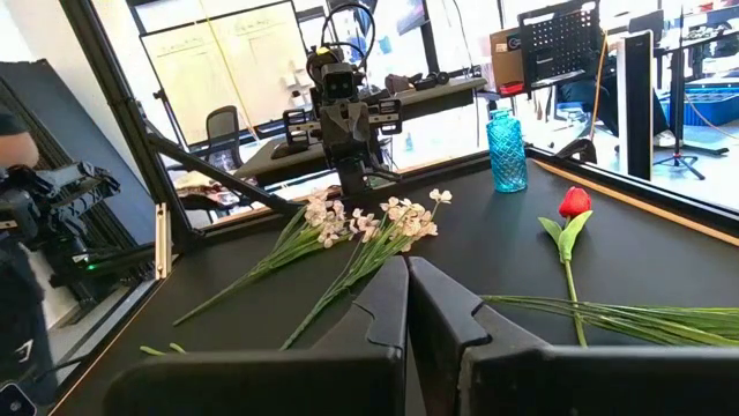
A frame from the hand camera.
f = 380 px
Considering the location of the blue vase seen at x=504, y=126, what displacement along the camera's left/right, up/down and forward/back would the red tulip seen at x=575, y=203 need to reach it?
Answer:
left 47 mm, up 124 mm, forward 127 mm
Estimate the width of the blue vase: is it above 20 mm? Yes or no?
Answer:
yes
